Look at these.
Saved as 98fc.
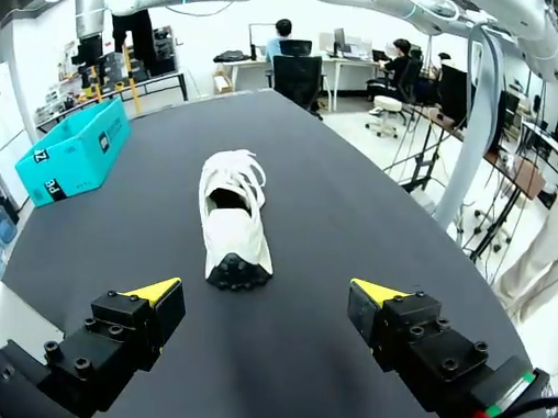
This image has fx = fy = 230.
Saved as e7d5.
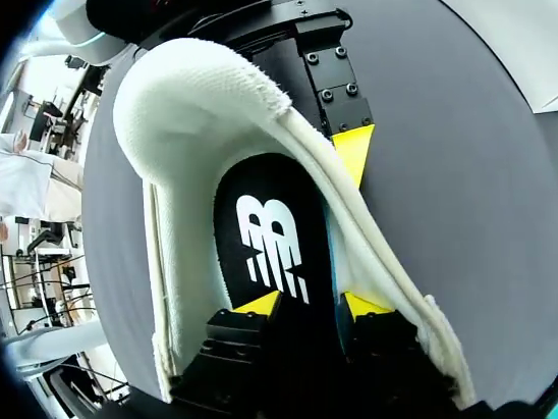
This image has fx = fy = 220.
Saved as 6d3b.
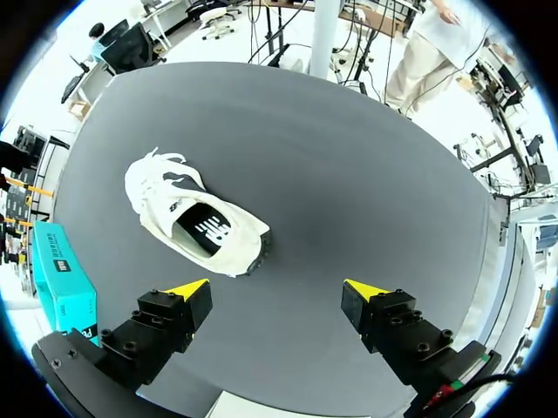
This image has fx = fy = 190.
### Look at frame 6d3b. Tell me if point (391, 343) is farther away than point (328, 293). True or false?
False

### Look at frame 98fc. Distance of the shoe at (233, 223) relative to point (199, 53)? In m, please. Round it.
Estimated: 3.2 metres.

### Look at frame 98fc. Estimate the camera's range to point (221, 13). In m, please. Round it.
2.2 metres or so.

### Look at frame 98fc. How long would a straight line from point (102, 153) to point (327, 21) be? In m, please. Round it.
About 3.7 metres apart.

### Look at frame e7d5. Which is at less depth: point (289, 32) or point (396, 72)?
Point (289, 32), by the look of it.

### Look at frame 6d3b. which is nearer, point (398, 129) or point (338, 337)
Going with point (338, 337).

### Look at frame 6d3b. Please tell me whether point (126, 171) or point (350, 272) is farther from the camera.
Farther: point (126, 171)

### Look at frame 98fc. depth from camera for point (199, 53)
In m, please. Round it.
2.5 metres.

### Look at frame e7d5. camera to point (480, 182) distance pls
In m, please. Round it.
Around 0.1 metres.

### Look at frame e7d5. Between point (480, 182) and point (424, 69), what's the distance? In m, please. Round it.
roughly 0.1 metres

